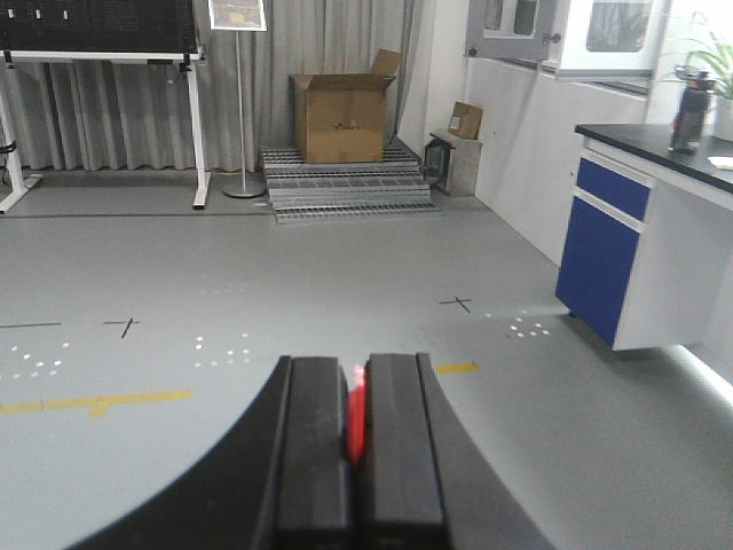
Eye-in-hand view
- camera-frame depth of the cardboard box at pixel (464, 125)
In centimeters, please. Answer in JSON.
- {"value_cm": 349.8}
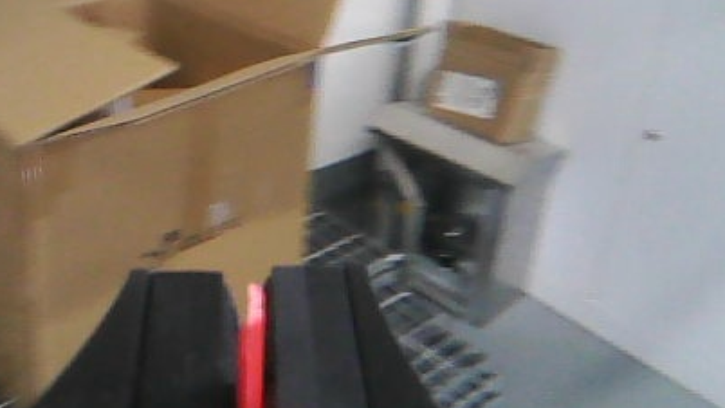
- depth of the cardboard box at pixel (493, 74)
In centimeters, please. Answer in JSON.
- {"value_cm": 169.3}
